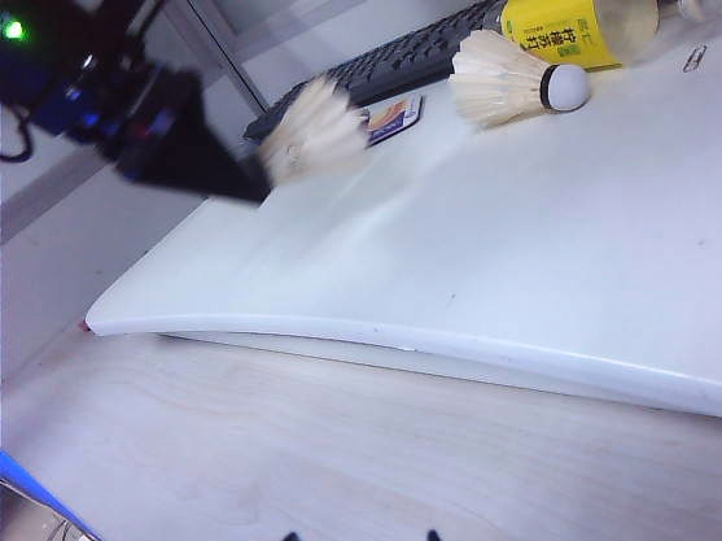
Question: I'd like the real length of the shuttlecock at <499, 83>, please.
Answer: 0.081 metres.

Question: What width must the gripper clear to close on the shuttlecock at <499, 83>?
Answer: 0.046 metres.

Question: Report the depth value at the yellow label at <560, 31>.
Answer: 0.383 metres.

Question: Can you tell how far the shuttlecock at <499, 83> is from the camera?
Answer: 0.381 metres.

